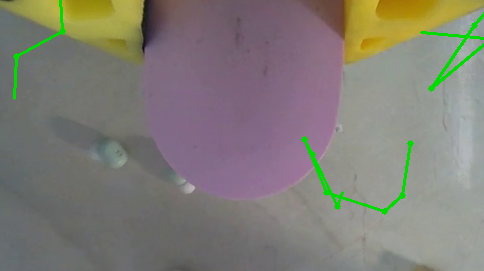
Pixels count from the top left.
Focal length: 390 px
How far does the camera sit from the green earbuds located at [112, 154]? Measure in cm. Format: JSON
{"result_cm": 27.3}
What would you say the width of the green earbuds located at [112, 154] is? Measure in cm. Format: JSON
{"result_cm": 2.4}
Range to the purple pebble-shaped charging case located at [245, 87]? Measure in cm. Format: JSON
{"result_cm": 7.6}
